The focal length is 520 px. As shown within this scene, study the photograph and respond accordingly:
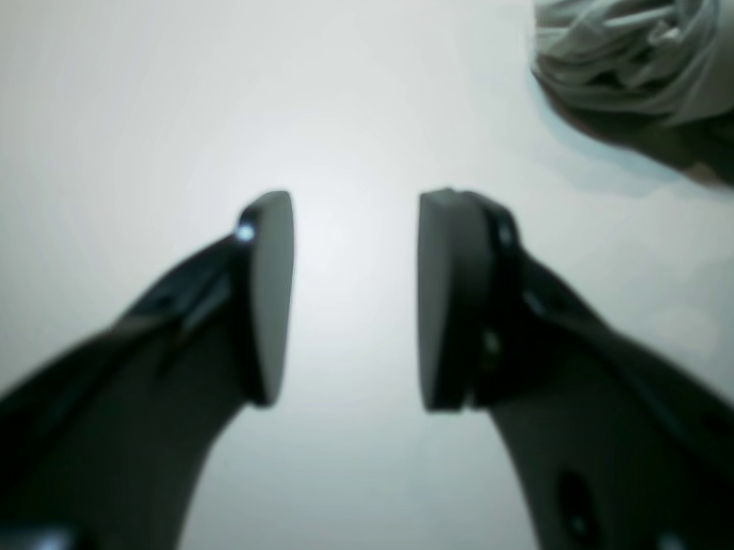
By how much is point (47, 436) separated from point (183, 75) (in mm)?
348

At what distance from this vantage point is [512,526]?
0.686 ft

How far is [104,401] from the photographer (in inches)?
2.40

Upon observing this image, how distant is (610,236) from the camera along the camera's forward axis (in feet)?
0.889

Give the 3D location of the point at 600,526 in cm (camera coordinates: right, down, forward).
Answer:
(2.9, 3.1, 6.4)

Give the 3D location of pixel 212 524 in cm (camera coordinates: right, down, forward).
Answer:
(-6.4, 10.3, 21.6)

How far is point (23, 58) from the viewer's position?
1.196ft

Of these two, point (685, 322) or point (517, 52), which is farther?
point (517, 52)

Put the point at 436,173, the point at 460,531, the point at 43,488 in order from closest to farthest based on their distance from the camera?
the point at 43,488 → the point at 460,531 → the point at 436,173

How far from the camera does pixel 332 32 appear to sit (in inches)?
14.33

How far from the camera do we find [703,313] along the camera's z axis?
24.8 cm

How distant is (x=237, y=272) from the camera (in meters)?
0.088

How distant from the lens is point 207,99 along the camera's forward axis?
1.108 feet

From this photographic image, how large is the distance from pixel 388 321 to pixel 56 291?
0.584ft

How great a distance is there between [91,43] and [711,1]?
390 mm

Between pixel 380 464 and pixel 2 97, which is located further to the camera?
pixel 2 97

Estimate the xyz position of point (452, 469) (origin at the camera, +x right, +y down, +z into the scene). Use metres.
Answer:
(0.036, 0.082, 0.221)

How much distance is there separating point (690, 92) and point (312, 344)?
0.225 m

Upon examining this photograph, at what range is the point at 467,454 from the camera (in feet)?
0.731

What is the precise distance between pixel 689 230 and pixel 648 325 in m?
0.063

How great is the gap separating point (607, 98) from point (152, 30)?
0.321m

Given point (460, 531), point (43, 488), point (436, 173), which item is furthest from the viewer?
point (436, 173)

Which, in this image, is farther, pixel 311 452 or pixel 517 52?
pixel 517 52
